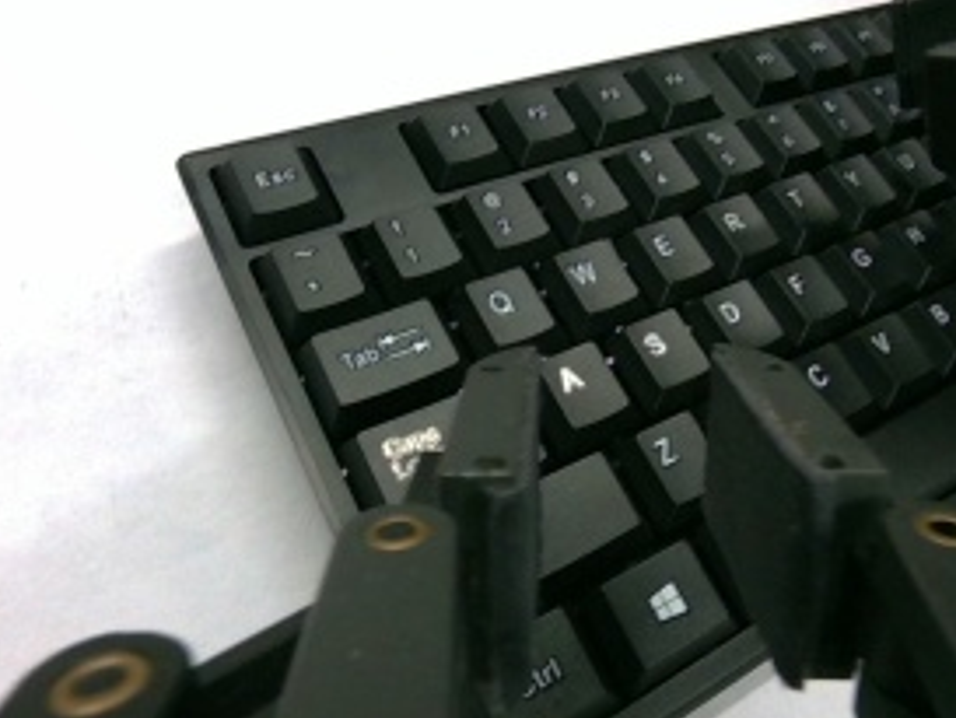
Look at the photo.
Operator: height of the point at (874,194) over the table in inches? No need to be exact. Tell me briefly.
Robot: It's 1 in up.
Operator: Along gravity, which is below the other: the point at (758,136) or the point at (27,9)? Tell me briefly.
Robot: It's the point at (27,9).
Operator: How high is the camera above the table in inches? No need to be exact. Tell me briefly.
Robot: The camera is at 5 in.
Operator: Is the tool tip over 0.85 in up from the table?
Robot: Yes
